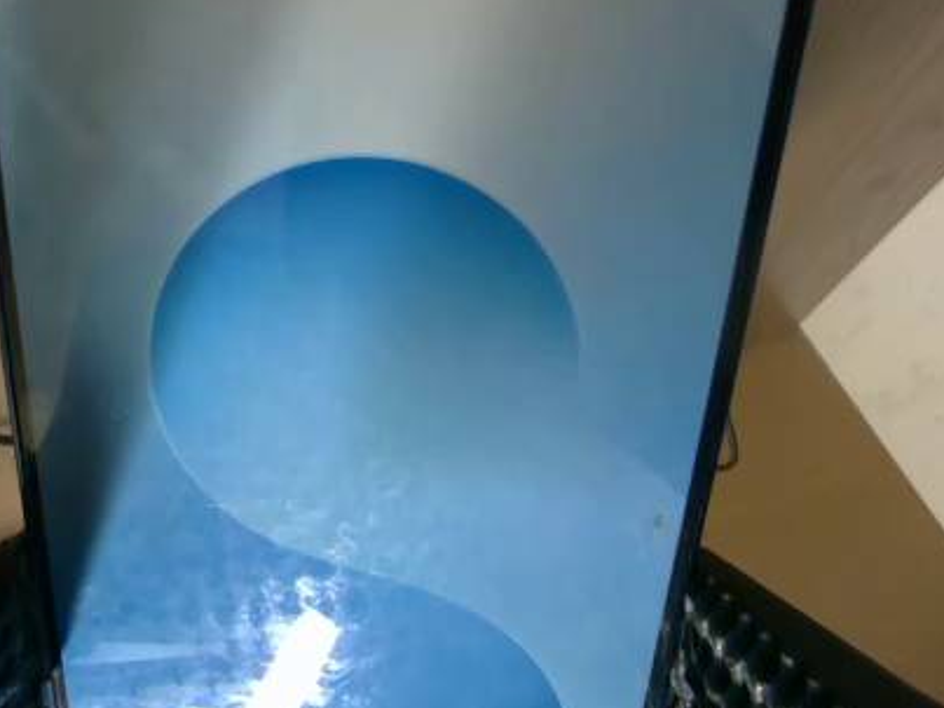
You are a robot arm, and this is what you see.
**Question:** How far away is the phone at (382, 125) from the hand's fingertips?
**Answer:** Roughly 5.8 cm.

